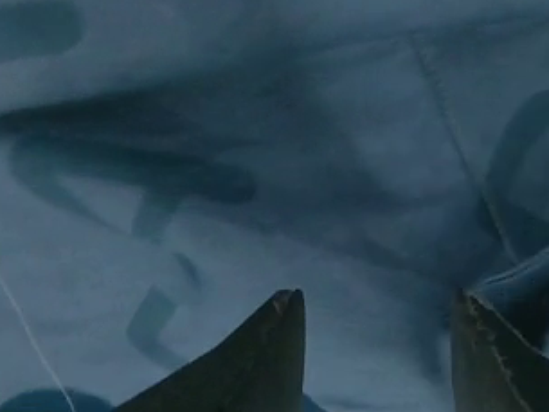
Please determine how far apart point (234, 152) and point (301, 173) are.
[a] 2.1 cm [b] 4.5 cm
[a]
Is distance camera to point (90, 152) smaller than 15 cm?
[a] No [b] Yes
[a]
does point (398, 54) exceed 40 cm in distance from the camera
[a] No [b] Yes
[a]
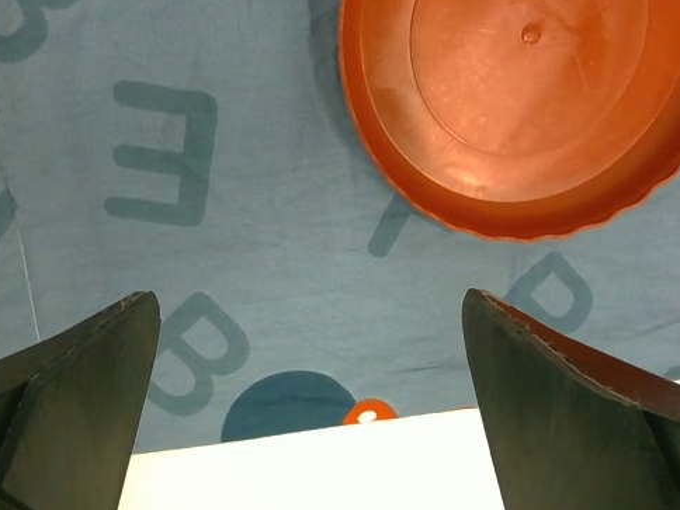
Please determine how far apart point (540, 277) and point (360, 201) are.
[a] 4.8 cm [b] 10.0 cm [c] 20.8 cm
[b]
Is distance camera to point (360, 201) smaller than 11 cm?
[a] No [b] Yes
[a]
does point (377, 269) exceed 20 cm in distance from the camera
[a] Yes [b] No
[a]
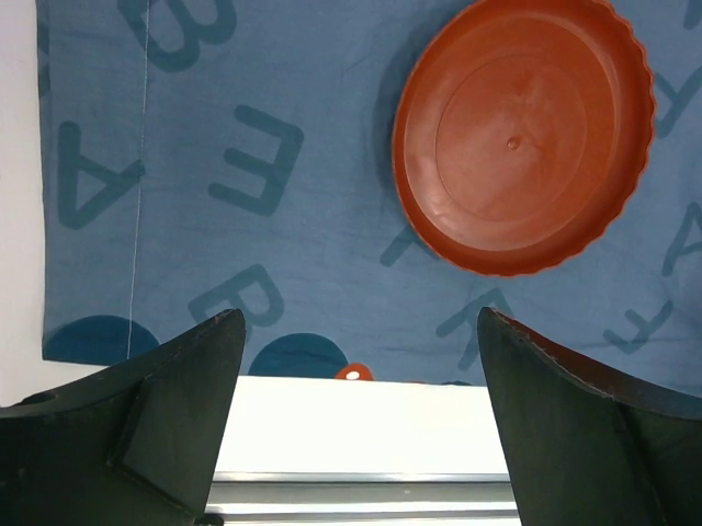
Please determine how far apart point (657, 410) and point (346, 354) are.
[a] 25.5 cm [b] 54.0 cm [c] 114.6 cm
[a]
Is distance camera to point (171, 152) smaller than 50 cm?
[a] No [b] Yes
[b]
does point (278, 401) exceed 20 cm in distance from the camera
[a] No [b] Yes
[b]
